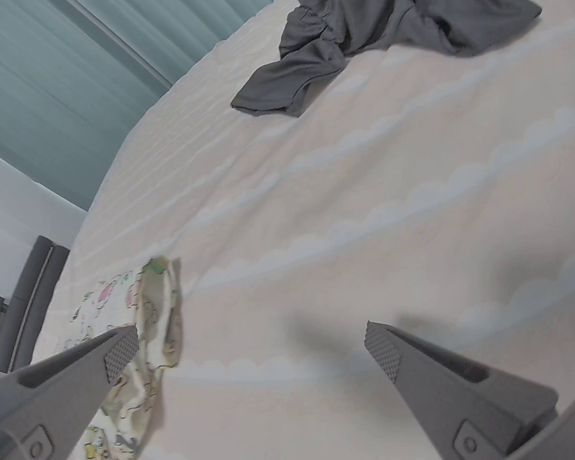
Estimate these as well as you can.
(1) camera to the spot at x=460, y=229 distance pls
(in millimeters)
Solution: 121 mm
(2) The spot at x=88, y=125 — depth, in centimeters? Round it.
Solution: 129 cm
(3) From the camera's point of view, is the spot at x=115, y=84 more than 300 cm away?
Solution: no
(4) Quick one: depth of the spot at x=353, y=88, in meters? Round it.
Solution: 0.22 m
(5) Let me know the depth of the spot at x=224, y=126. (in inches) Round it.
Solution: 14 in
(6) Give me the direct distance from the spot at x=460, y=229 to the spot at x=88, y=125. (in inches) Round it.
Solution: 81 in
